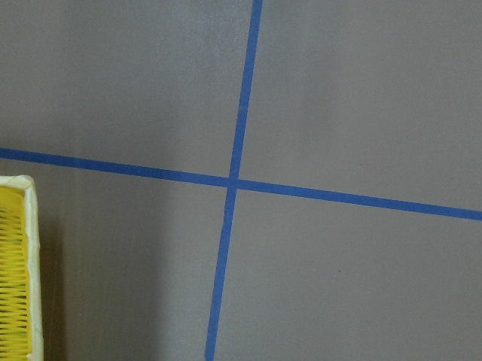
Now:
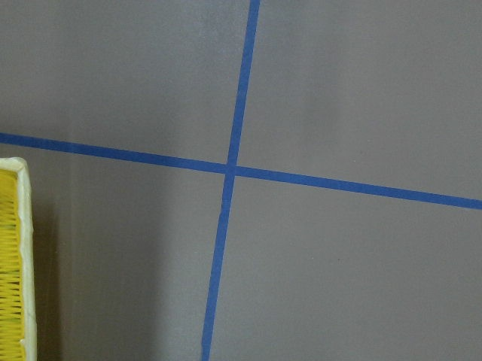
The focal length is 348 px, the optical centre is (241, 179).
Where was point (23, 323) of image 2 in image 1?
[30, 338]
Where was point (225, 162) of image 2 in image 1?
[227, 175]
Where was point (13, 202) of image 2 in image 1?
[19, 218]
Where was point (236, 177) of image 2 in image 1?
[237, 191]
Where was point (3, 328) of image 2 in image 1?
[9, 341]
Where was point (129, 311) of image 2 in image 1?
[133, 324]
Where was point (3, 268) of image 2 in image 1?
[9, 283]
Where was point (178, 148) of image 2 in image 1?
[181, 162]
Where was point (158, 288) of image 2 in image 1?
[162, 300]
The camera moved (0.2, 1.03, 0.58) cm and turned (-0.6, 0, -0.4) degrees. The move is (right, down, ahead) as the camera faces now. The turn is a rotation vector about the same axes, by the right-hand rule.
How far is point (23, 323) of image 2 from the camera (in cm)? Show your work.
Match in image 1: (30, 338)
Lens distortion: small
With the camera's turn undone = (30, 338) rotated by (0.6, 0, 0.4) degrees = (30, 332)
Shift in y = 332 - 323 = 9 px, too small to triangulate
Depth by eye ≈ 27.4 cm
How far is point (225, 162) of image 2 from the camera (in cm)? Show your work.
Match in image 1: (227, 175)
Lens distortion: small
With the camera's turn undone = (227, 175) rotated by (0.6, 0, 0.4) degrees = (227, 171)
Shift in y = 171 - 162 = 9 px, too small to triangulate
Depth by eye ≈ 35.6 cm
